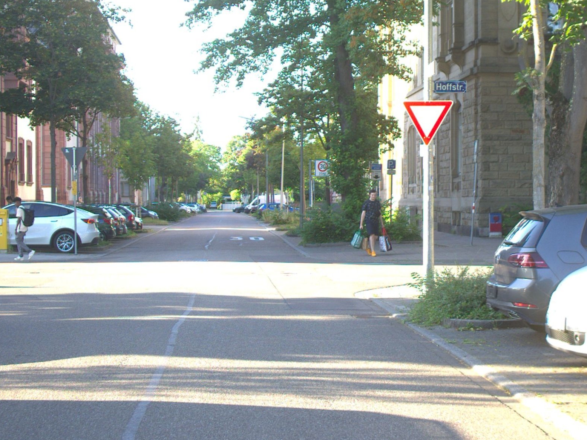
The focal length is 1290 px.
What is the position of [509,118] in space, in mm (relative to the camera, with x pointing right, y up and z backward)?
(7726, 3610, -46226)

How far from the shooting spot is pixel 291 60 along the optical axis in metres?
48.5

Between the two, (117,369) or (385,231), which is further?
(385,231)

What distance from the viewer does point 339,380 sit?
1109cm

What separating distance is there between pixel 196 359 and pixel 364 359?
1653 millimetres

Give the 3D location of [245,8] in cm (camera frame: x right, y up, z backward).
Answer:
(-180, 787, -4848)

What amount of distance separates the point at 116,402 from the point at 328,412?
1641 millimetres

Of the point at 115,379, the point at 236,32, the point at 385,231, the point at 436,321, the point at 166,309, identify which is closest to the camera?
the point at 115,379

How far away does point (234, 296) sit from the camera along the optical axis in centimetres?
2095

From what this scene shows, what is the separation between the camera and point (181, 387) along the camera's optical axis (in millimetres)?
10545

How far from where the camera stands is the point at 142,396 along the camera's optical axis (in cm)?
1002

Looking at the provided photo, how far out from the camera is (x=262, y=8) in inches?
1726

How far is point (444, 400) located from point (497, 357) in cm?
273

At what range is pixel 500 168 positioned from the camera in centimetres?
4623

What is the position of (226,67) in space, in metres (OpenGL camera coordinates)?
(-2.37, 5.32, -45.38)

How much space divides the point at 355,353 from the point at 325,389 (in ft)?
8.49

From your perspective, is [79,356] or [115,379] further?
[79,356]

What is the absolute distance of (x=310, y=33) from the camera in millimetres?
46989

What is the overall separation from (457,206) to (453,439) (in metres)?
44.7

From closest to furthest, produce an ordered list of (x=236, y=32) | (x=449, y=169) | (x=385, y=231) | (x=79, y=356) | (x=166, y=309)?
1. (x=79, y=356)
2. (x=166, y=309)
3. (x=385, y=231)
4. (x=236, y=32)
5. (x=449, y=169)

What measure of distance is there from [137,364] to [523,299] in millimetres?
4026

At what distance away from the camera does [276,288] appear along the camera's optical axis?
897 inches

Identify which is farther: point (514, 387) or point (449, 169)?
point (449, 169)
